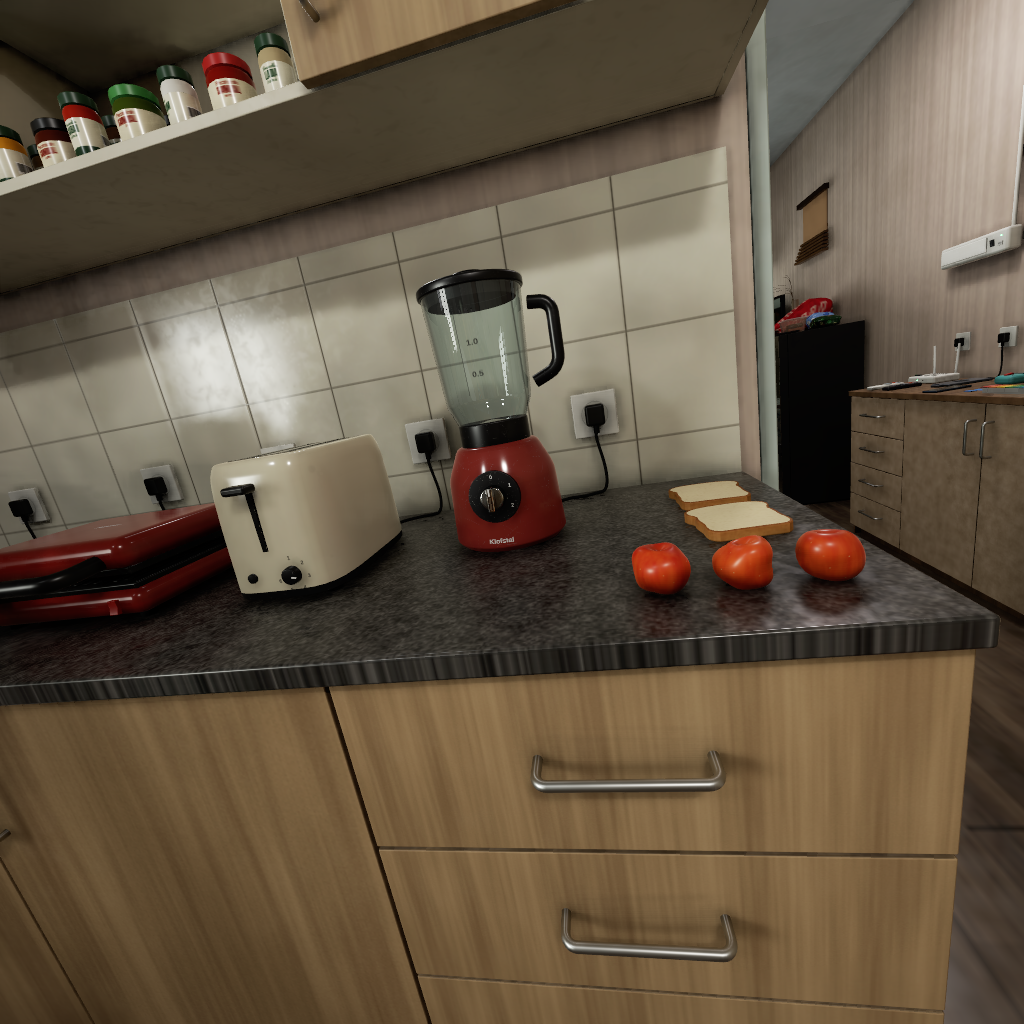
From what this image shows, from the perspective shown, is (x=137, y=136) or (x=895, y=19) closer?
(x=137, y=136)

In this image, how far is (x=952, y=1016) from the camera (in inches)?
30.50

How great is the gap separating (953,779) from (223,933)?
0.83 m

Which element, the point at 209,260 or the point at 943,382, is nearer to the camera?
the point at 209,260

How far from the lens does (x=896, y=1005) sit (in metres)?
0.46

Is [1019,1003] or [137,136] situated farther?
[1019,1003]

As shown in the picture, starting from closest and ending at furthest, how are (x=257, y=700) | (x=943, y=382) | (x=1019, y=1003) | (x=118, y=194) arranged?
(x=257, y=700) < (x=118, y=194) < (x=1019, y=1003) < (x=943, y=382)

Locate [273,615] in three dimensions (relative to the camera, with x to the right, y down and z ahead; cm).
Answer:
(-29.7, 12.9, 57.4)

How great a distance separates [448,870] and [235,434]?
0.94 meters

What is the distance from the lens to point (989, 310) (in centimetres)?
208.2

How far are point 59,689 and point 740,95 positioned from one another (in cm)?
123.0

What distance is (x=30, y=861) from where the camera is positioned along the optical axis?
0.61m

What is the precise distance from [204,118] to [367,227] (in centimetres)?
30.1

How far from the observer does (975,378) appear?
2084mm

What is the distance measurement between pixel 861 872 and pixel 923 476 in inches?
90.18

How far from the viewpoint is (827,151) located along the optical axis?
316.7 cm

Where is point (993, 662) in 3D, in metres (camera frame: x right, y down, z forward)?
(1.605, 0.502, 1.536)

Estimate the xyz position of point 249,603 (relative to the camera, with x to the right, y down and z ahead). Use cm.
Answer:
(-36.0, 12.5, 63.2)

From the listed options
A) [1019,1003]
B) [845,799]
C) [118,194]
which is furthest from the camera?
[1019,1003]

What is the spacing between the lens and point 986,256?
2.01m

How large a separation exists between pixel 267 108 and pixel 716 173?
672mm

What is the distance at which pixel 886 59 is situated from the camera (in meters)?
2.51

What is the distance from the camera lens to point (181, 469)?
3.492 ft
